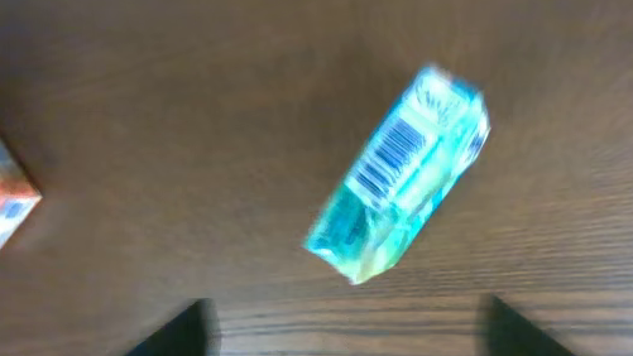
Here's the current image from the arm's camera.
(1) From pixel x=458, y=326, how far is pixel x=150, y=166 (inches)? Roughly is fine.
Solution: roughly 7 in
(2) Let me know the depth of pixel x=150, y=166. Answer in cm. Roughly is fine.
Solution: roughly 24 cm
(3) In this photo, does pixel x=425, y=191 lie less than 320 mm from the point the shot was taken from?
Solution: yep
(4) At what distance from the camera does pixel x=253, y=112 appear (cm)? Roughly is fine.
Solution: roughly 21 cm
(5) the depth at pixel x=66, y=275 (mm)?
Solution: roughly 261 mm
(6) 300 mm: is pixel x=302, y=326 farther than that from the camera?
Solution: nope
